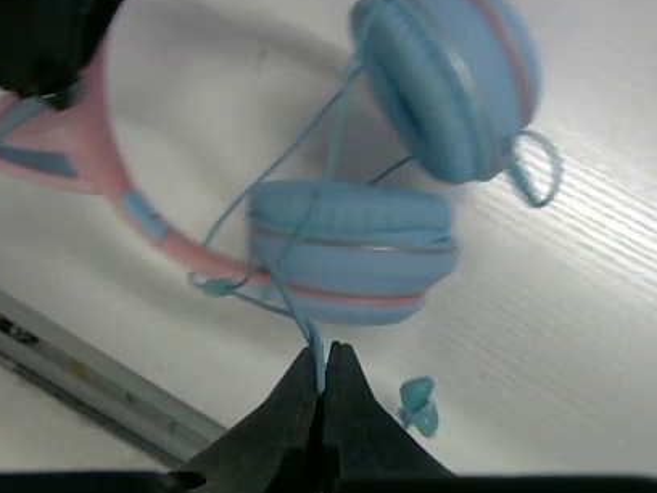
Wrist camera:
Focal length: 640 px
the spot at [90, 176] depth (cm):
24.4
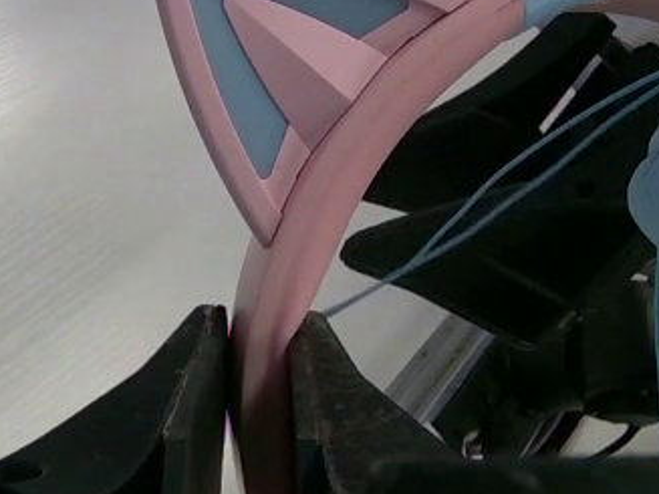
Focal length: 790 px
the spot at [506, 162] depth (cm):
30.8
